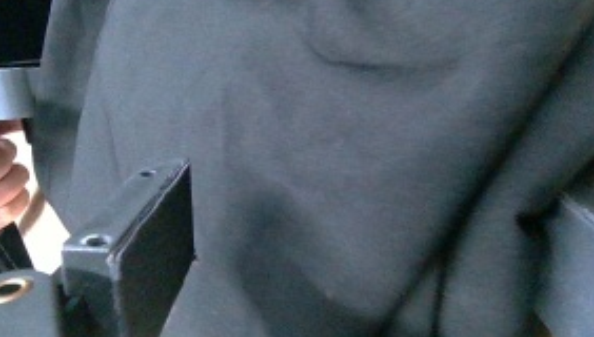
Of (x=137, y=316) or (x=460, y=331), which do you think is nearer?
(x=137, y=316)

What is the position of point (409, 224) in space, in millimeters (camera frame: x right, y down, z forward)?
(23, 11, 94)

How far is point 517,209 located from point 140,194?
0.222ft

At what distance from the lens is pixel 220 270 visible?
0.136 metres

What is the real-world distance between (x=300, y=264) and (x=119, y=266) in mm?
46

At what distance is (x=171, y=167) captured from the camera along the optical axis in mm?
99

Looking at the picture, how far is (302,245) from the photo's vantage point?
0.103 m

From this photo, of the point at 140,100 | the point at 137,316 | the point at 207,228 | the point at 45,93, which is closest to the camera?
the point at 137,316

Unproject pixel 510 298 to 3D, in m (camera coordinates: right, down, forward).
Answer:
(0.036, 0.022, 0.078)

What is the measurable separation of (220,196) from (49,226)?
218 millimetres

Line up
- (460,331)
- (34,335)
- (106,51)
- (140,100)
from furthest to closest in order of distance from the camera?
(106,51) → (140,100) → (460,331) → (34,335)

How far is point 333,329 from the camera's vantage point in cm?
11.0

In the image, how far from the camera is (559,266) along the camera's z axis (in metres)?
0.078

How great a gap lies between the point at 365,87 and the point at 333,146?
0.014 metres

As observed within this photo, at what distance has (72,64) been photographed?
284 millimetres

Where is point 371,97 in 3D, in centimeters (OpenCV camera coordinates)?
(1.5, -1.4, 9.2)

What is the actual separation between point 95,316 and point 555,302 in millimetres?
76

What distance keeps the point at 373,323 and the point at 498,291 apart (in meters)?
0.033

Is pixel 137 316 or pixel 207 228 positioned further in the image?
pixel 207 228

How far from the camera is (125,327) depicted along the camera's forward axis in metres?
0.073

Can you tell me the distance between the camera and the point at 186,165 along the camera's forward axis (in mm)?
102

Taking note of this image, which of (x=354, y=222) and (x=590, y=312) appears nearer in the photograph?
(x=590, y=312)

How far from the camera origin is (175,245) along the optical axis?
0.095 metres
